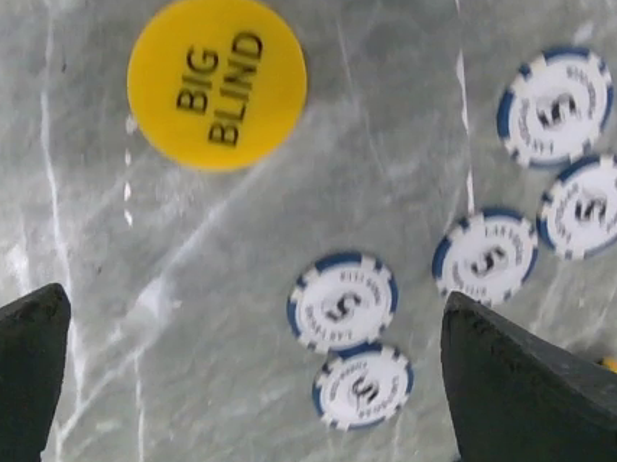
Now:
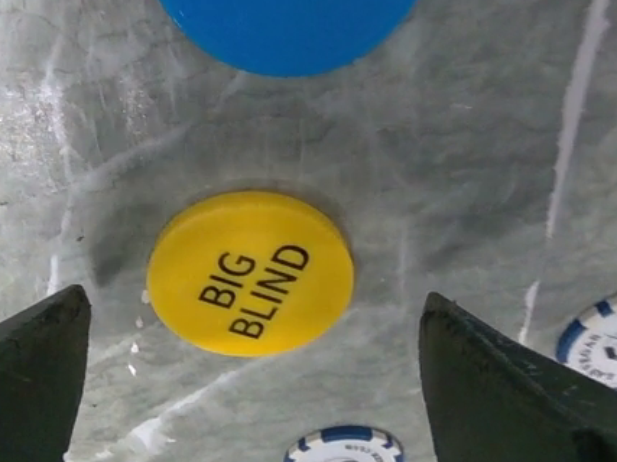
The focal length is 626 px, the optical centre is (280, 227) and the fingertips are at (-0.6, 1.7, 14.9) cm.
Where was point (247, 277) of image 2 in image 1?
[214, 74]
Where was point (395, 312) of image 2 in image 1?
[350, 109]
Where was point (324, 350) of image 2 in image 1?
[297, 162]
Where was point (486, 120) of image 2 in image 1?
out of view
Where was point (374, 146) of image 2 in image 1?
out of view
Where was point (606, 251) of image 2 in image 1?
[508, 13]
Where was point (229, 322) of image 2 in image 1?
[207, 130]
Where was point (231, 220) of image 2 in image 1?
[190, 15]
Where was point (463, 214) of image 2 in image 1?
out of view
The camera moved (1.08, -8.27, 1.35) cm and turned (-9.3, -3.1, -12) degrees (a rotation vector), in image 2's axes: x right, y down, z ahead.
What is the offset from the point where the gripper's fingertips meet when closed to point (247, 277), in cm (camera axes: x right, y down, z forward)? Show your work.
Same point in image 1: (214, 74)
Lens distortion: small
Without the rotation = (214, 74) rotated by (9.3, 3.1, 12) degrees = (291, -45)
Disparity in y = -45 - 277 = -322 px
Pixels from centre = -45 - 227 = -272 px
Depth = (focal length * move down - pixels from centre * move ahead) / disparity = (626 * (-8.27) - (-272) * 1.35) / (-322) = (-5177.02 - (-367.2)) / (-322) = -4809.82 / (-322) = 14.9 cm
Right of the camera = (x - centre x) * depth / focal length = (247 - 280) * 14.9 / 626 = -0.8 cm
Down from the camera = (y - centre y) * depth / focal length = (277 - 227) * 14.9 / 626 = 1.2 cm
Offset = (right, down, depth) - fingertips = (-0.8, 1.2, 14.9) - (-0.6, 1.7, 14.9) = (-0.2, -0.5, 0.0) cm
Between the fingers? yes
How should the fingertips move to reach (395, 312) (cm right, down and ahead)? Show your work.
Same point in image 1: (350, 109)
Lens distortion: small
Without the rotation = (350, 109) rotated by (9.3, 3.1, 12) degrees = (423, 21)
Disparity in y = 21 - 312 = -291 px
Pixels from centre = 21 - 227 = -206 px
Depth = (focal length * move down - pixels from centre * move ahead) / disparity = (626 * (-8.27) - (-206) * 1.35) / (-291) = (-5177.02 - (-278.1)) / (-291) = -4898.92 / (-291) = 16.8 cm
Right of the camera = (x - centre x) * depth / focal length = (395 - 280) * 16.8 / 626 = 3.1 cm
Down from the camera = (y - centre y) * depth / focal length = (312 - 227) * 16.8 / 626 = 2.3 cm
Offset = (right, down, depth) - fingertips = (3.1, 2.3, 16.8) - (-0.6, 1.7, 14.9) = (3.7, 0.6, 1.9) cm
Between the fingers? maybe
